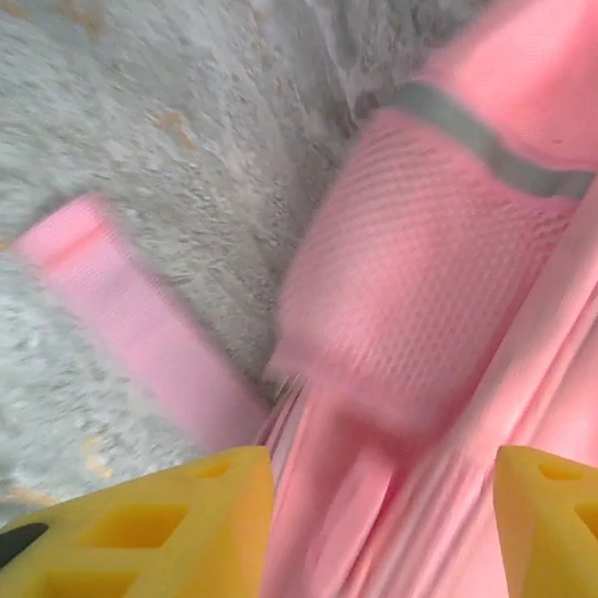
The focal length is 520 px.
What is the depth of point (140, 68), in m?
0.163
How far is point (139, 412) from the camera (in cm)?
17.5
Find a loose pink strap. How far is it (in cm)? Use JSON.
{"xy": [129, 318], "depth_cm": 17.0}
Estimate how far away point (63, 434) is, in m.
0.167
